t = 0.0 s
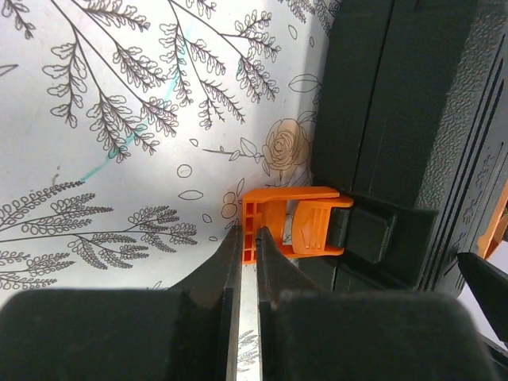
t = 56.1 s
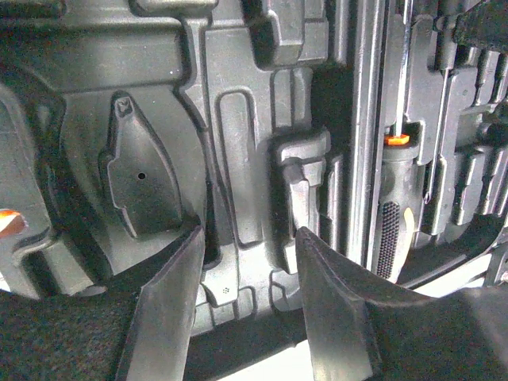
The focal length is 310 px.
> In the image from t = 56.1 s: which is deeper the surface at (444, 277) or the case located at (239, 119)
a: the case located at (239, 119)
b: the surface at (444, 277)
b
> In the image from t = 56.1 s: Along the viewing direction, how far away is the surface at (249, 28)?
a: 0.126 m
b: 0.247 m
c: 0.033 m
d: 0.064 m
a
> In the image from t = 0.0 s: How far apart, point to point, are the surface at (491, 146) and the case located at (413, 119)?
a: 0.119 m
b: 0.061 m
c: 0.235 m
b
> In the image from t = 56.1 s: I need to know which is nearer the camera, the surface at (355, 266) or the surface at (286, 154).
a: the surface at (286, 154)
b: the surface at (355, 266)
b
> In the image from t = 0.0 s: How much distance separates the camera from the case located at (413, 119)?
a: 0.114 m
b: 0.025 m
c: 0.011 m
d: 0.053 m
a
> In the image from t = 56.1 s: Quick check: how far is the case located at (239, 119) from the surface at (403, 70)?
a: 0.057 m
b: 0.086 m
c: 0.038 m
b
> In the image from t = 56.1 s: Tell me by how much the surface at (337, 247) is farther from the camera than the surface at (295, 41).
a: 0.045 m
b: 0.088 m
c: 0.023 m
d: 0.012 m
a
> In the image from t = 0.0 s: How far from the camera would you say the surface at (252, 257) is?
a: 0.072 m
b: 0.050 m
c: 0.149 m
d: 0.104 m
c
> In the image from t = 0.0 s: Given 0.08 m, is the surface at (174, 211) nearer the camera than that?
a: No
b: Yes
a
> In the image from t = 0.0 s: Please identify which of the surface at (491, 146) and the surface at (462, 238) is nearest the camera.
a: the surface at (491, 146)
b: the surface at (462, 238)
a
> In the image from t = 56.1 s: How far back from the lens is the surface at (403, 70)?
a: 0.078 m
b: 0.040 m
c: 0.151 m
c
